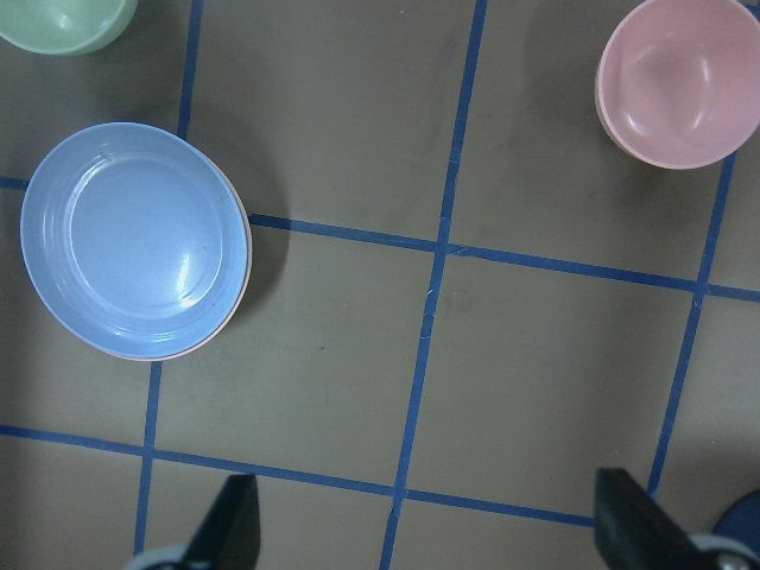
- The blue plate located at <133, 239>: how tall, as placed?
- Approx. 4 centimetres.
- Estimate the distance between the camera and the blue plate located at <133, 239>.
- Approx. 50 centimetres.
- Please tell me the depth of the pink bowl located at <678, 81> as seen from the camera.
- Approx. 47 centimetres.
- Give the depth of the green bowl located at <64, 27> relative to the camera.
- Approx. 48 centimetres.
